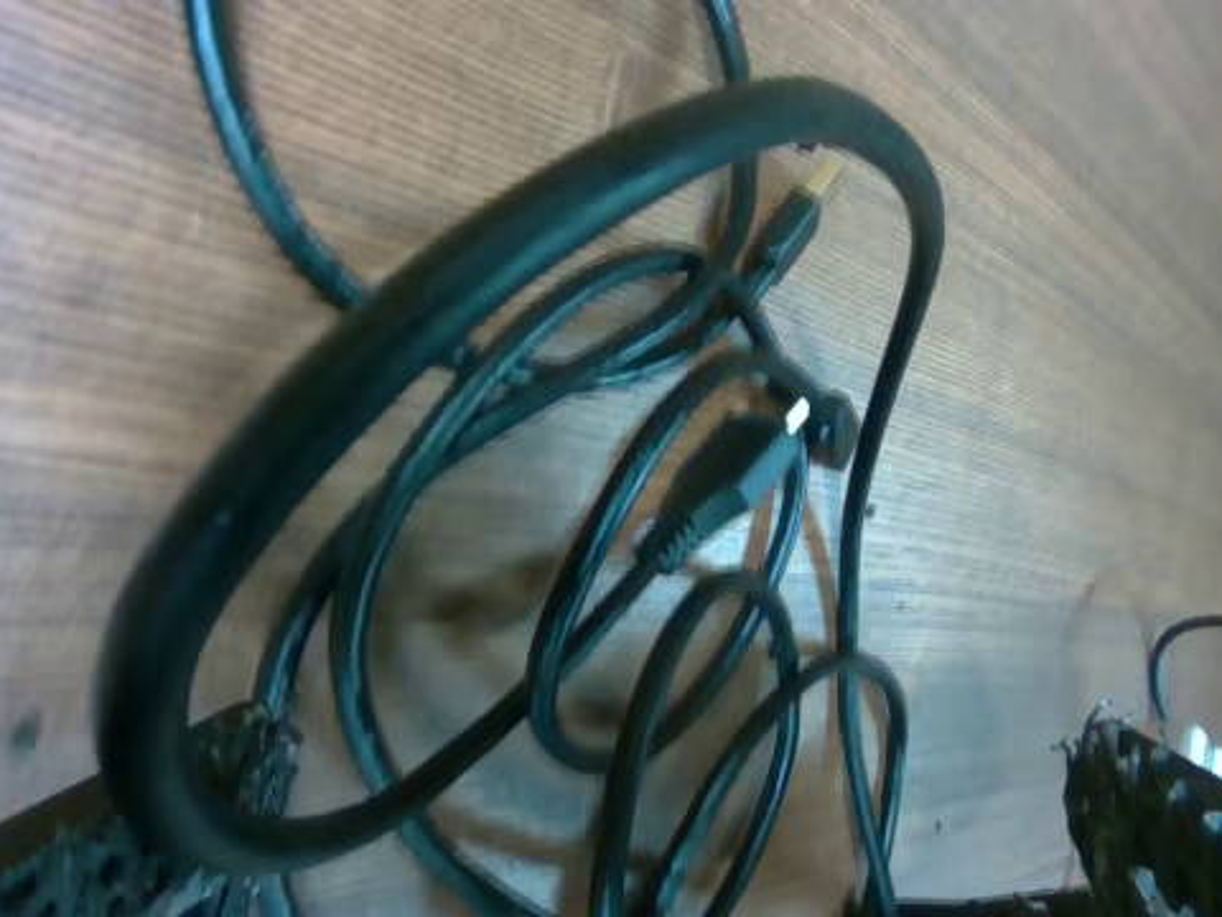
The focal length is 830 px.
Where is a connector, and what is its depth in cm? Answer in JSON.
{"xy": [752, 449], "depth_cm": 18.7}
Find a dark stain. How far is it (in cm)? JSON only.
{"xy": [29, 727], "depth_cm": 11.4}
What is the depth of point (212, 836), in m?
0.081
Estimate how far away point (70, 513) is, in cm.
11.4
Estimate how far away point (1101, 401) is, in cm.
34.1
